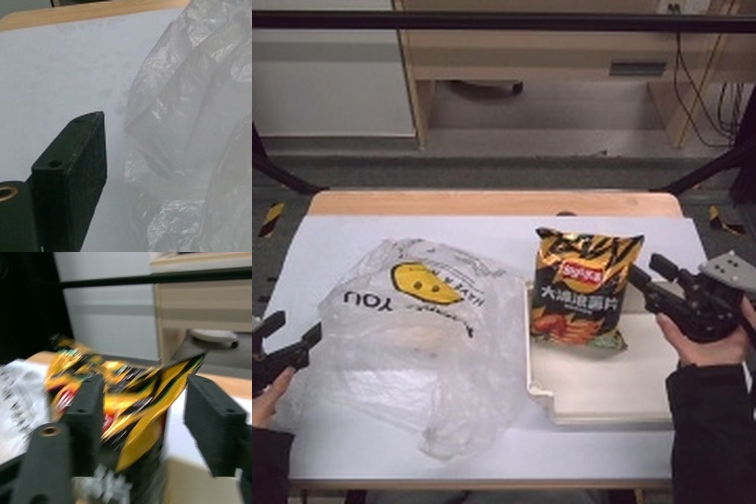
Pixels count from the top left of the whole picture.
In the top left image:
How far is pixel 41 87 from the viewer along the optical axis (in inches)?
12.04

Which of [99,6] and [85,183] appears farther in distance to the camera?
[99,6]

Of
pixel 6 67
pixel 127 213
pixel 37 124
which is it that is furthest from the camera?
pixel 6 67

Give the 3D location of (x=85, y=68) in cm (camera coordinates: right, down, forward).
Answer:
(-4.1, -6.0, 32.3)

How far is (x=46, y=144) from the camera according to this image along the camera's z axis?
253 millimetres

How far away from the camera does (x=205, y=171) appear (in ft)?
0.677

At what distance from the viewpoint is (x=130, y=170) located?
0.222 metres

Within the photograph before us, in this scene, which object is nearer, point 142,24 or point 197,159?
point 197,159

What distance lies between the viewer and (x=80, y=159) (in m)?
0.078

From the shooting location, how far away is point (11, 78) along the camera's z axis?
31.9 centimetres

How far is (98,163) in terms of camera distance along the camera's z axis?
95 mm

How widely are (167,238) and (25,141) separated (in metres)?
0.140

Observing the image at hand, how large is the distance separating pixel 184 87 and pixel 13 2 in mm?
1334

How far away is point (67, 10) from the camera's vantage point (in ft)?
1.480

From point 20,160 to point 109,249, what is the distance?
0.335 feet

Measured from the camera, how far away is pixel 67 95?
294 mm

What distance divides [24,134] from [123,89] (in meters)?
0.097

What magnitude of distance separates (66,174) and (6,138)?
0.687 feet

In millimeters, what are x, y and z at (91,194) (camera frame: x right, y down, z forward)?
(-10, 19, 89)

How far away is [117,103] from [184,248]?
0.474 ft

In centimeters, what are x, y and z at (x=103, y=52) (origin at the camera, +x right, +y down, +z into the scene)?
(-2.4, -8.3, 34.2)

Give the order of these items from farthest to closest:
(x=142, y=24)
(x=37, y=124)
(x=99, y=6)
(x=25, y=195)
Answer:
(x=99, y=6), (x=142, y=24), (x=37, y=124), (x=25, y=195)

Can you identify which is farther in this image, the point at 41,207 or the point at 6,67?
the point at 6,67
